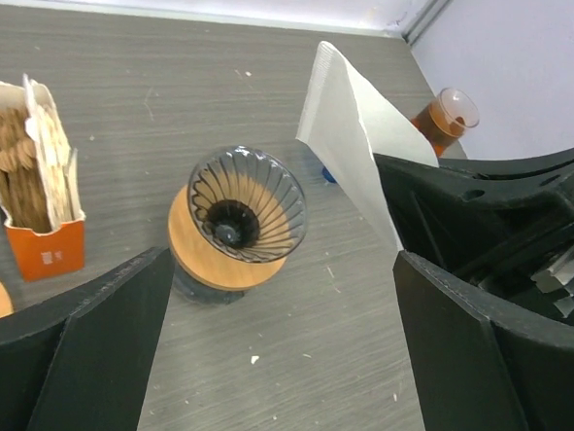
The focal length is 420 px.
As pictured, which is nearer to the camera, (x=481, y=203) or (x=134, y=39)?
(x=481, y=203)

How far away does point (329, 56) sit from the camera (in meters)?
0.191

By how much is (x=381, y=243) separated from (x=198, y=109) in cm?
32.2

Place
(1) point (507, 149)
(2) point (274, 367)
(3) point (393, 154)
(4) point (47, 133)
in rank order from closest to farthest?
1. (3) point (393, 154)
2. (4) point (47, 133)
3. (2) point (274, 367)
4. (1) point (507, 149)

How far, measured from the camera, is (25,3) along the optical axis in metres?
0.547

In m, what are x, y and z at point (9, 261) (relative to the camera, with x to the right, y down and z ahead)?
(-0.273, 0.045, 0.410)

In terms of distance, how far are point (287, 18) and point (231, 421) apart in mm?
652

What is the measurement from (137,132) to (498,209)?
1.532ft

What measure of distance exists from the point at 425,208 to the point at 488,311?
12.2 cm

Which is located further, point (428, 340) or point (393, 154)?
point (393, 154)

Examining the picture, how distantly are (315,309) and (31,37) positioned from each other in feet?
1.634

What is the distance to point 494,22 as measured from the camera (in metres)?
0.750

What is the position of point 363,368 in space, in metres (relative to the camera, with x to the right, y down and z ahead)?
(0.094, 0.186, 0.513)

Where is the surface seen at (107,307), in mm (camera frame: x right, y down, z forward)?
(-42, 22, 99)

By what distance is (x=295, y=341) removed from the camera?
0.493 meters

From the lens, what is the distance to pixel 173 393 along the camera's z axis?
0.417 m

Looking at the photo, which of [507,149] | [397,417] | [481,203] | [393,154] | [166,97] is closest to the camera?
[481,203]

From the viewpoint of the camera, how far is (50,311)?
0.089 metres

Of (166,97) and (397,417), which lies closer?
(397,417)

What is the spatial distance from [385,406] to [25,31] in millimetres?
647

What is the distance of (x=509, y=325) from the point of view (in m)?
0.081

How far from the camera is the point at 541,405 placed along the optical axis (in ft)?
0.214

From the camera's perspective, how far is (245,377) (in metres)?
0.452
